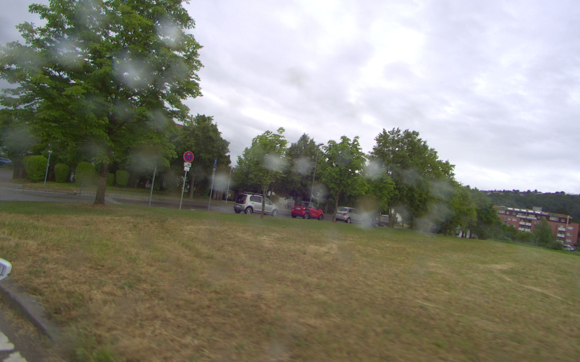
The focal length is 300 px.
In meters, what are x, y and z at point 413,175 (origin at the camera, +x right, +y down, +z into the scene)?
(12.42, -1.34, 30.39)

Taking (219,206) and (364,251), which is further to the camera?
(219,206)

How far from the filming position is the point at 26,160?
84.5 ft

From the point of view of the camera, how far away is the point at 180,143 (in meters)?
23.4

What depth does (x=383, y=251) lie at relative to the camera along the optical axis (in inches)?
435

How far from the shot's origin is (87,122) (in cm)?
1012

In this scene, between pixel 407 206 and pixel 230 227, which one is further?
pixel 407 206

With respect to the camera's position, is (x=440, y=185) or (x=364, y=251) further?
(x=440, y=185)

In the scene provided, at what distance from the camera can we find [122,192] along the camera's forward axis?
23155mm

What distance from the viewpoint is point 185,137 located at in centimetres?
2470

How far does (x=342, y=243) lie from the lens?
36.9 feet

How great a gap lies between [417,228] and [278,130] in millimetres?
25107

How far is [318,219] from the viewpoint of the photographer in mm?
25411

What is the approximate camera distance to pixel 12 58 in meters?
9.29

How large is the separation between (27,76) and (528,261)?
21.6 meters

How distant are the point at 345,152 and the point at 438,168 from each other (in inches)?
634

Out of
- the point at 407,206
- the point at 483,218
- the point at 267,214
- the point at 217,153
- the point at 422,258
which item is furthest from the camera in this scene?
the point at 483,218

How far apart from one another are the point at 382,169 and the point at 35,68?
25.2 metres

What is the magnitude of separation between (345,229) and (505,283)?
1153 cm

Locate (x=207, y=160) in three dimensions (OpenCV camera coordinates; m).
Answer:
(-6.88, -2.28, 24.36)

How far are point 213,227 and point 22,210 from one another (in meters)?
5.97

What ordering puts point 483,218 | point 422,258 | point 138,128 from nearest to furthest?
point 422,258
point 138,128
point 483,218

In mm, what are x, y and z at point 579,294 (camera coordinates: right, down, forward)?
(7741, 2740, 8006)
